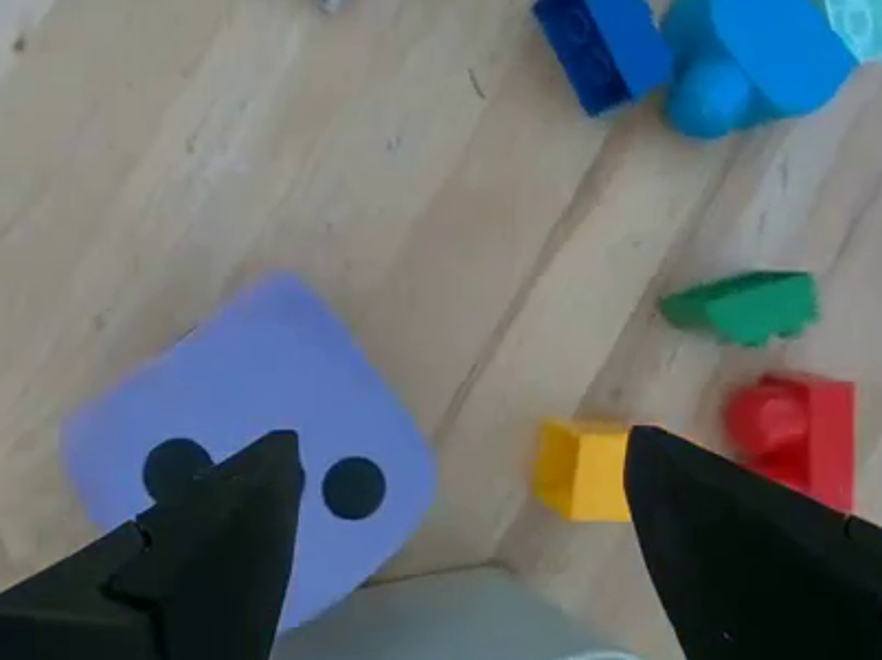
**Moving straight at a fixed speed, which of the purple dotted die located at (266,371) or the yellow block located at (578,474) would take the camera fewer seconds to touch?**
The purple dotted die.

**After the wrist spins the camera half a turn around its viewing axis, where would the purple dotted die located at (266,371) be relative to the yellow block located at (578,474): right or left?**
Right.

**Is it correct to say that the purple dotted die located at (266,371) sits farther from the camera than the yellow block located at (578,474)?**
No.

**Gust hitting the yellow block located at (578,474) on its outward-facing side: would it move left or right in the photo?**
Left.

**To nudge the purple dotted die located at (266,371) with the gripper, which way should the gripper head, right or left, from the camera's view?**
Left.

